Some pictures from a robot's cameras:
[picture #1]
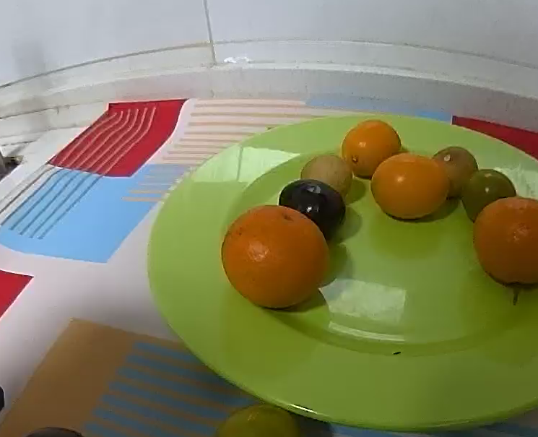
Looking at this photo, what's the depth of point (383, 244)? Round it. 20 centimeters
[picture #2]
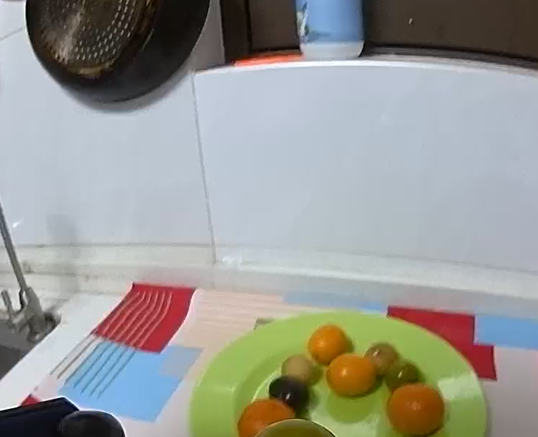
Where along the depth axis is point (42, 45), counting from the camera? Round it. 40 centimeters
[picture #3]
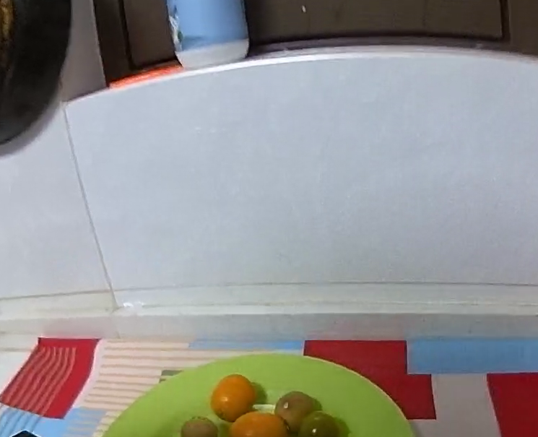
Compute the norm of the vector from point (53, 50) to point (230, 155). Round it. 17 centimeters
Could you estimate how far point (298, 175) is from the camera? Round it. 34 centimeters
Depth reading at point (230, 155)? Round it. 34 centimeters
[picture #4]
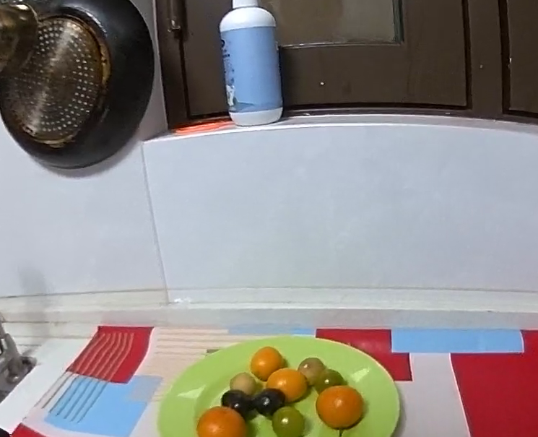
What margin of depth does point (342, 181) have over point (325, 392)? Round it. 11 centimeters
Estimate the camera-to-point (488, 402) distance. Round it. 35 centimeters
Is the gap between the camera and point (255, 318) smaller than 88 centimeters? yep
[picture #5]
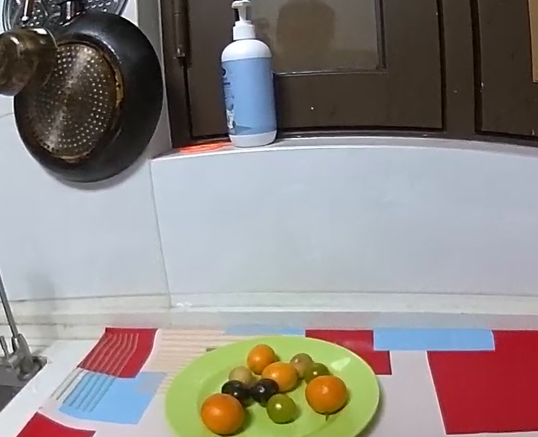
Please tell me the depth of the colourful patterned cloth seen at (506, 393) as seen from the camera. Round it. 40 centimeters
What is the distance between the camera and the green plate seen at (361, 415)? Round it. 37 centimeters
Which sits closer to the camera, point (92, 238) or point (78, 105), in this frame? point (78, 105)
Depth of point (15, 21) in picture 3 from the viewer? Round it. 28 centimeters
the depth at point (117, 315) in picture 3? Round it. 40 centimeters
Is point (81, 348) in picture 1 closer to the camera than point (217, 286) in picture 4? yep
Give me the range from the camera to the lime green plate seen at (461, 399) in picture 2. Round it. 28 centimeters
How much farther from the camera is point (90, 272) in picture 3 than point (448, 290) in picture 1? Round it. 23 centimeters
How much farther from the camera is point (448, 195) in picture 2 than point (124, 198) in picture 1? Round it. 10 centimeters
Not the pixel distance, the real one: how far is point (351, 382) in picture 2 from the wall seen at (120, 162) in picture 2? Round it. 34 centimeters
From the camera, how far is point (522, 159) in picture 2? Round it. 34 centimeters
